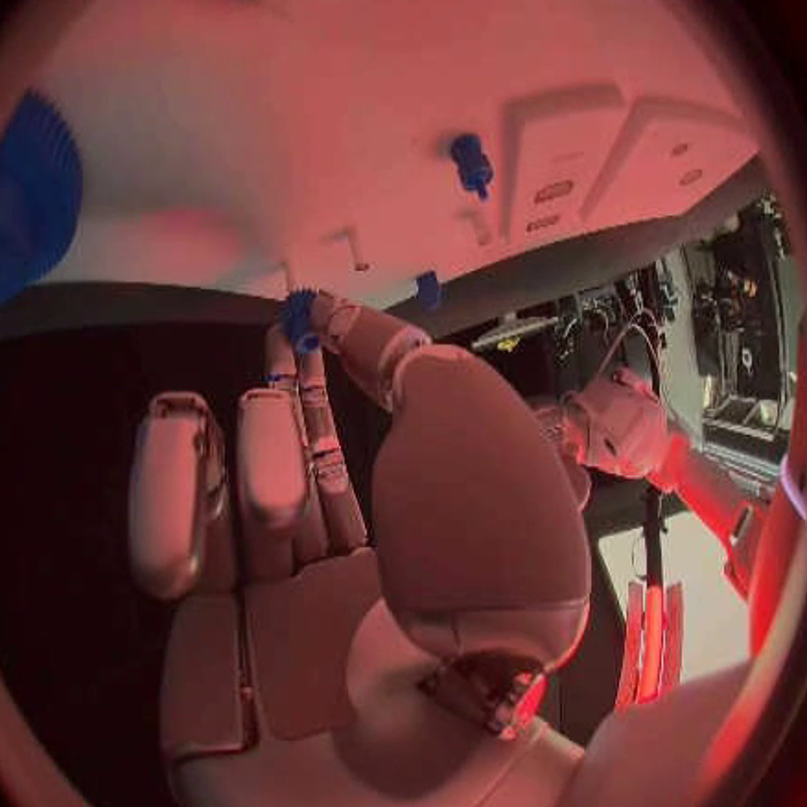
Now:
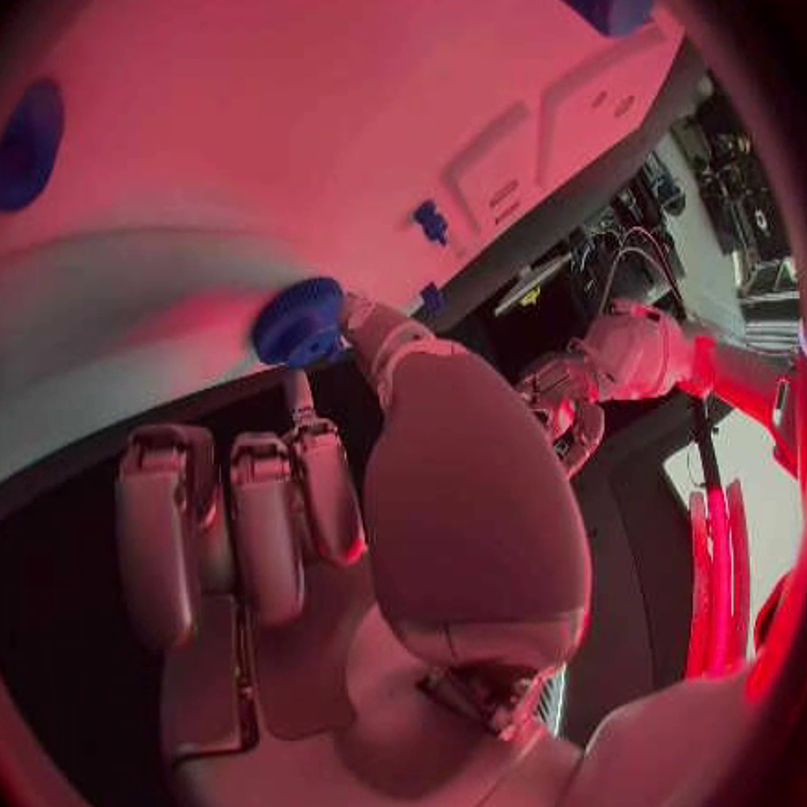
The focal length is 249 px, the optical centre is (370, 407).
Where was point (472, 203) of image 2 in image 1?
[520, 177]
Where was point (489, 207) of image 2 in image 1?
[532, 200]
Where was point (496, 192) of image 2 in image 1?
[547, 185]
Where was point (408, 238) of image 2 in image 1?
[432, 180]
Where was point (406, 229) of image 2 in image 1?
[436, 159]
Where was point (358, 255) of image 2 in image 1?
[365, 160]
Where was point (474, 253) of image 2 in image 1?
[488, 258]
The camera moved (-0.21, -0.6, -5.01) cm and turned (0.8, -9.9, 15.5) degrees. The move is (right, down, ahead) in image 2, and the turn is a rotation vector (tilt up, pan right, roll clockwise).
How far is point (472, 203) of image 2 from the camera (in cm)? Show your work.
Match in image 1: (520, 177)
Lens distortion: too large to triangulate
Depth by eye ≈ 13.0 cm
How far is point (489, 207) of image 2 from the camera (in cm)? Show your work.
Match in image 1: (532, 200)
Lens distortion: too large to triangulate
Depth by eye ≈ 14.2 cm
